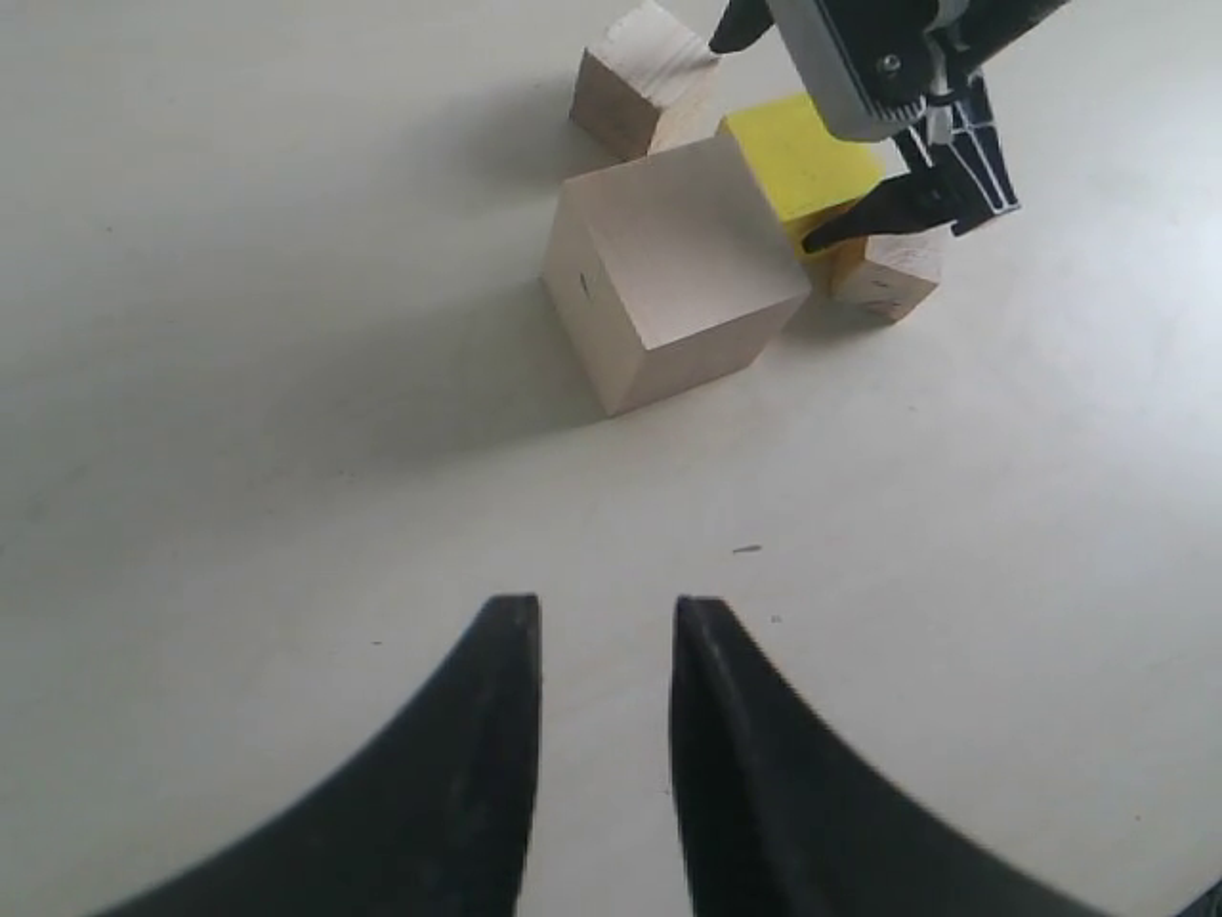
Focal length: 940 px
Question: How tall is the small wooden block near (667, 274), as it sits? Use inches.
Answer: 3.2 inches.

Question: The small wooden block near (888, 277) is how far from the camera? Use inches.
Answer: 17.6 inches.

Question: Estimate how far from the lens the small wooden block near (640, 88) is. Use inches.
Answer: 17.3 inches.

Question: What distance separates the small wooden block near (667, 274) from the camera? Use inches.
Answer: 14.7 inches.

